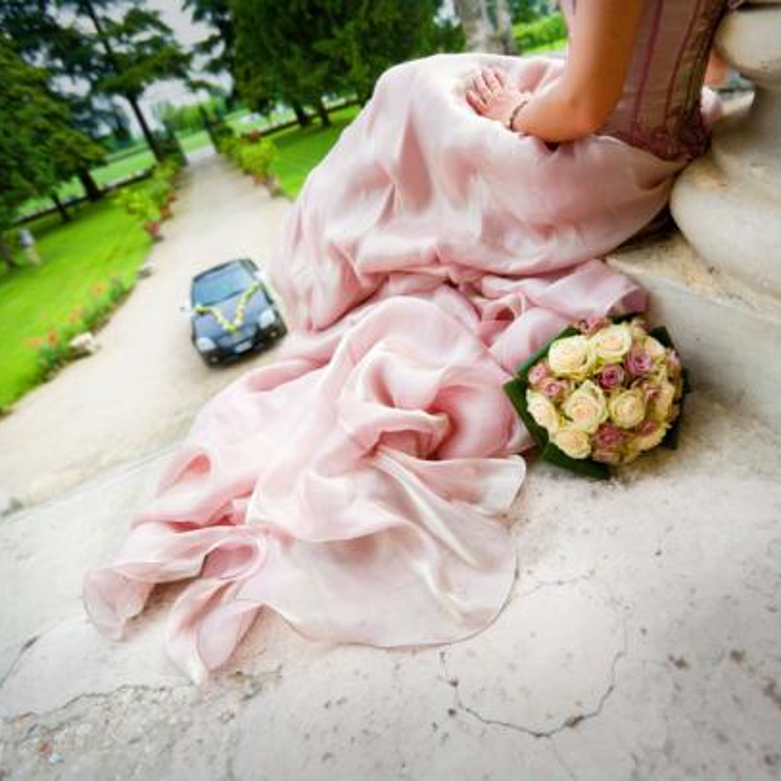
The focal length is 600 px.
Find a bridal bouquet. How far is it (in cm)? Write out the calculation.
Location: (601, 394)
Opposite edges: (524, 425), (680, 363)
Span in the image = √((680 - 524)² + (425 - 363)²) = 168 px
True span ≈ 23.3 cm
Depth = focal length × true span / span in the image = 600 × 23.3 / 168 = 83.2 cm
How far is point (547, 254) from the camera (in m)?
0.967
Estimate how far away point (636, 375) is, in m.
0.839
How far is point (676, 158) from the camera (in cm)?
92.5
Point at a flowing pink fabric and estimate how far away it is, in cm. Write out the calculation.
Location: (390, 378)
Opposite edges: (200, 678), (557, 62)
Span in the image = √((557 - 200)² + (678 - 62)²) = 712 px
True span ≈ 111.8 cm
Depth = focal length × true span / span in the image = 600 × 111.8 / 712 = 94.2 cm
